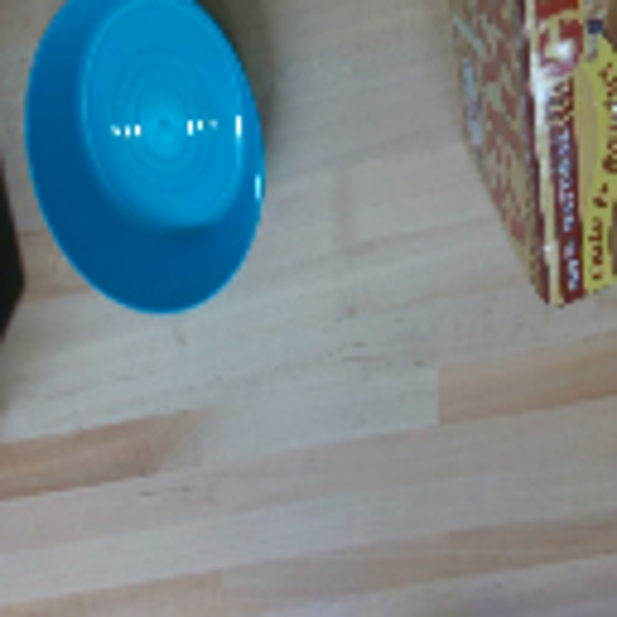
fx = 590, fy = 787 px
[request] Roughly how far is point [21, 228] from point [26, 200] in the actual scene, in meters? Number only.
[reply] 0.016
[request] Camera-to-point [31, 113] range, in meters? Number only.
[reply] 0.352
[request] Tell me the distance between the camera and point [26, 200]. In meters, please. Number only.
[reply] 0.396
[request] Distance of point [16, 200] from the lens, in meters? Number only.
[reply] 0.398
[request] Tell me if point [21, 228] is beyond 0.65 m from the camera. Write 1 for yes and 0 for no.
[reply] 0
